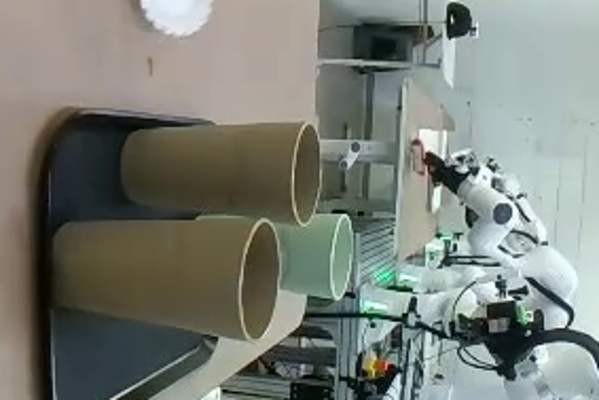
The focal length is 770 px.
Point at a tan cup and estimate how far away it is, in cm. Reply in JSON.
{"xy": [257, 170], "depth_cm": 58.5}
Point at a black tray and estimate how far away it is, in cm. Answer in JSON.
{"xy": [106, 362], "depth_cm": 64.2}
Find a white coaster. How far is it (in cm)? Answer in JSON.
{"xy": [176, 3], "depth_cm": 68.2}
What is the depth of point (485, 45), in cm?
546.3
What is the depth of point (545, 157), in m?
5.533
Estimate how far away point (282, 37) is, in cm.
102.1
